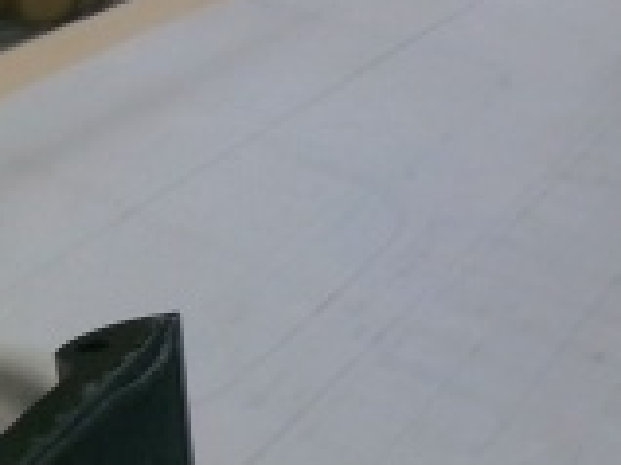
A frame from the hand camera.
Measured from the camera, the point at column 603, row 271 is 30.5 cm away.
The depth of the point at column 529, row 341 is 27.7 cm.
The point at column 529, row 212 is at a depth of 34.0 cm.
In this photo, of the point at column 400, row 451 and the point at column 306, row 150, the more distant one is the point at column 306, row 150.
